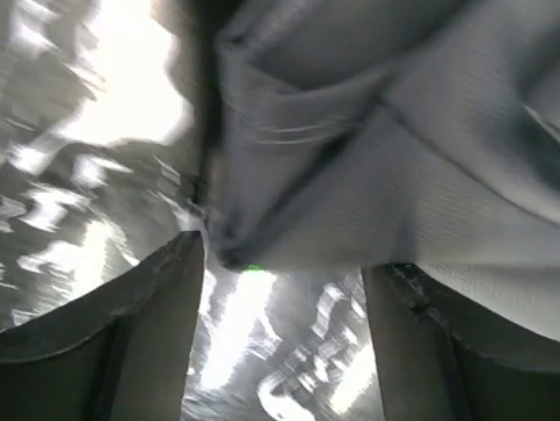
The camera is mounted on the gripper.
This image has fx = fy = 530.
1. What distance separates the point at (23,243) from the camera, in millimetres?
156 mm
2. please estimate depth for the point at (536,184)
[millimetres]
124 mm
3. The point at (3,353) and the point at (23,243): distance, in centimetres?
9.8 cm
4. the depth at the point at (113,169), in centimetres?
14.0 cm
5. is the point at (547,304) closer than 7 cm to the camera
no
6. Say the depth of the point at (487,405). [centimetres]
6.1 cm
